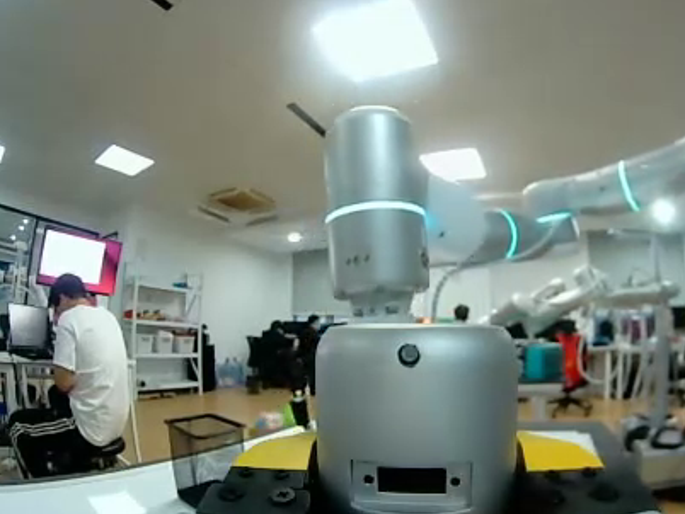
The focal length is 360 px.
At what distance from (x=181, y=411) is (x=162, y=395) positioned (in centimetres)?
85.5

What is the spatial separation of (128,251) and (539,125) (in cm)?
504.2

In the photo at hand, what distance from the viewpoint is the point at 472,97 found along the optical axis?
7.686 ft

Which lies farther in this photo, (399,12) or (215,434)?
(399,12)

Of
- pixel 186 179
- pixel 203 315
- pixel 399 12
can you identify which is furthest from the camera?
pixel 203 315

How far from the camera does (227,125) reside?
2.888 meters

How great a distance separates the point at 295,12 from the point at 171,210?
3.929 metres

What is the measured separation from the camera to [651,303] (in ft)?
4.724

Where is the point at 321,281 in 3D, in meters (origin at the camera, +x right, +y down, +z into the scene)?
(-0.366, 0.415, 6.138)

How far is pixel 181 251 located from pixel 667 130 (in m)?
6.020

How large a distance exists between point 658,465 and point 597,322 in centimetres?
310.5

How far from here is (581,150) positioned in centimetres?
268.3

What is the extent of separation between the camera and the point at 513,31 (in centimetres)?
162.9

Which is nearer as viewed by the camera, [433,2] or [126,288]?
[433,2]

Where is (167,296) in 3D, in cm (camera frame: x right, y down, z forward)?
(-256.2, 51.9, 478.3)

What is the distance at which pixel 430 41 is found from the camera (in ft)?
5.855

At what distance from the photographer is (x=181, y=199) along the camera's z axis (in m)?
4.507

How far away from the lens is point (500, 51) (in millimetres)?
1829

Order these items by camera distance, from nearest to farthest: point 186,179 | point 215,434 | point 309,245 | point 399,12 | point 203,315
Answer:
point 215,434 < point 399,12 < point 186,179 < point 203,315 < point 309,245

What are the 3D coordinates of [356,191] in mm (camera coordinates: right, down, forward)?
(12, -60, 326)

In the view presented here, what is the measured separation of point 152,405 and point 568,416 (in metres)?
4.724

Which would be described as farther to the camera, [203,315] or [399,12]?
[203,315]

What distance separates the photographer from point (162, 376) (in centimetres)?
438.5
